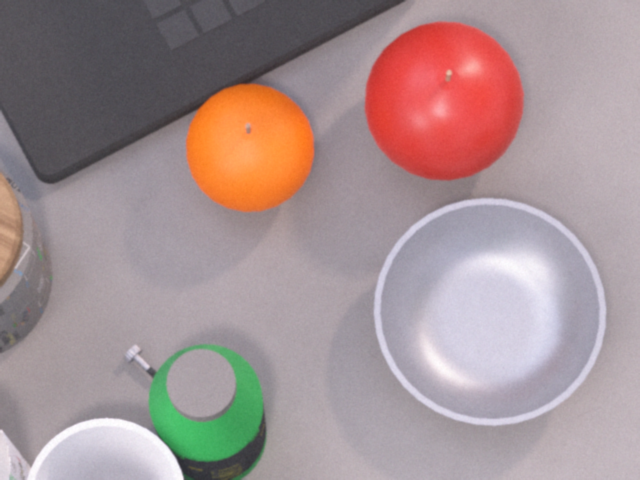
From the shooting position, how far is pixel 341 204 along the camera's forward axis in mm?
1196

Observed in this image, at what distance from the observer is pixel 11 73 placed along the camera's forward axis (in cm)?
120.0

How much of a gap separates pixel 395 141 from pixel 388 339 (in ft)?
0.32

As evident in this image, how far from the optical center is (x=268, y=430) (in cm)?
116.9

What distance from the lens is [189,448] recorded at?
106.3 centimetres

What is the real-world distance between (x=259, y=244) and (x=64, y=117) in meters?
0.12

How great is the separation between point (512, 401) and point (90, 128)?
9.88 inches

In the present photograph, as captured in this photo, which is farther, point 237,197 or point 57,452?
point 237,197

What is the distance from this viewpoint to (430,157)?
1.15 m

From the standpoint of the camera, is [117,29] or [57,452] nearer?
[57,452]

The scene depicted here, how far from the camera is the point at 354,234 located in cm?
119.3

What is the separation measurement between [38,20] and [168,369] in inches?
9.23

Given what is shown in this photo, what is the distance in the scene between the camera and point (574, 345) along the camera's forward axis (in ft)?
3.82

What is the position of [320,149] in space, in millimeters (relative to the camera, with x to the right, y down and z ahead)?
(0, -46, 1203)

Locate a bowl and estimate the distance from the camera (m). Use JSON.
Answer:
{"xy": [490, 311], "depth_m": 1.179}

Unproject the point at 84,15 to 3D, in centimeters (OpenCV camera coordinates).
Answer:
(-12.0, -11.4, 120.7)

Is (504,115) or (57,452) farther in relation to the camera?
(504,115)

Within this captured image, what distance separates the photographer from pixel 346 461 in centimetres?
116.6
